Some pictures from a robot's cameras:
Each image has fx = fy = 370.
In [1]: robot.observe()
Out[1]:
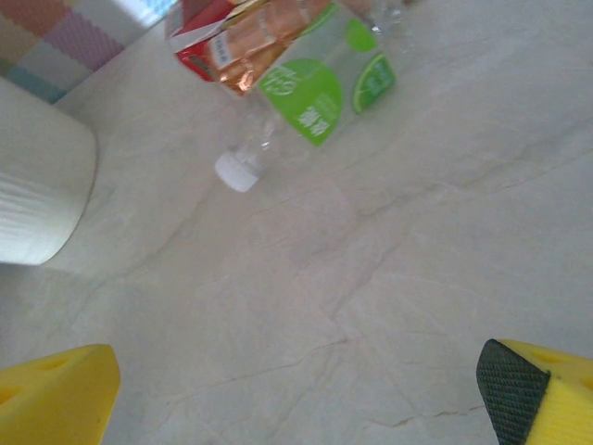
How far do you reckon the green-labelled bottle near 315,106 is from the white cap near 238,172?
0.075 meters
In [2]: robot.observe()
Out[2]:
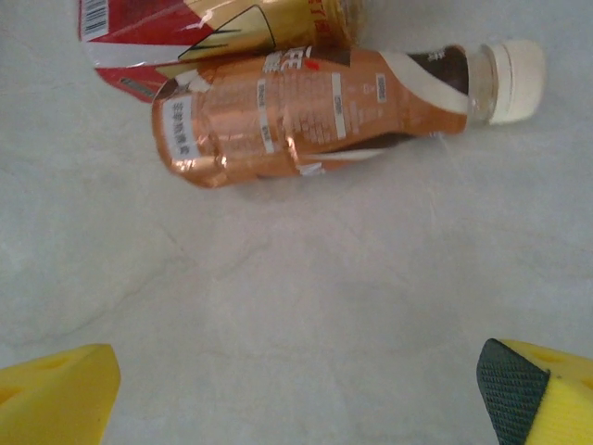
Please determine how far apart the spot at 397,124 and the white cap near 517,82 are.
0.047 meters
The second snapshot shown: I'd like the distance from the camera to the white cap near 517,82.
0.140 meters
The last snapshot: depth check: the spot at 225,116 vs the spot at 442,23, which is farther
the spot at 442,23
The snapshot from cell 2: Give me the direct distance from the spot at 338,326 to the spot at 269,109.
0.113 meters
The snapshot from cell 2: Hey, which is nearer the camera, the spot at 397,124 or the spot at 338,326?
the spot at 397,124
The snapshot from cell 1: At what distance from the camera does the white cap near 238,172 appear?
0.268 meters
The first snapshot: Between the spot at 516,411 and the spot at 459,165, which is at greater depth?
the spot at 459,165
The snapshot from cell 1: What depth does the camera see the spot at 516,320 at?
0.181 meters
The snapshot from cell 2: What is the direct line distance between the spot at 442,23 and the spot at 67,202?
0.275 meters
